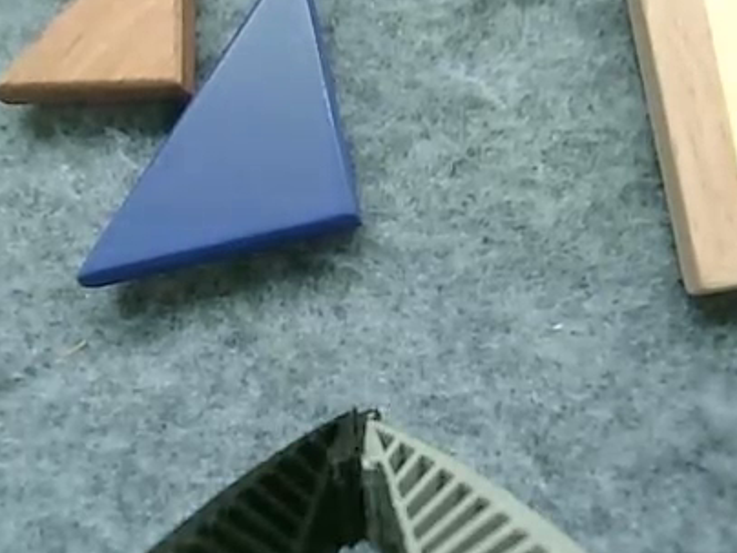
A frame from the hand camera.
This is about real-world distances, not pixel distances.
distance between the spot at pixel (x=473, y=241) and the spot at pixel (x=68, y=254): 7.1 cm.
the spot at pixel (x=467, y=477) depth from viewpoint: 10.6 cm.
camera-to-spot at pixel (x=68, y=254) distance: 14.8 cm.
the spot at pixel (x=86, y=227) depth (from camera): 14.9 cm.
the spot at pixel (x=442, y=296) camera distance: 13.7 cm.
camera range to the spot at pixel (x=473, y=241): 13.8 cm.
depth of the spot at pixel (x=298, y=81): 13.7 cm.
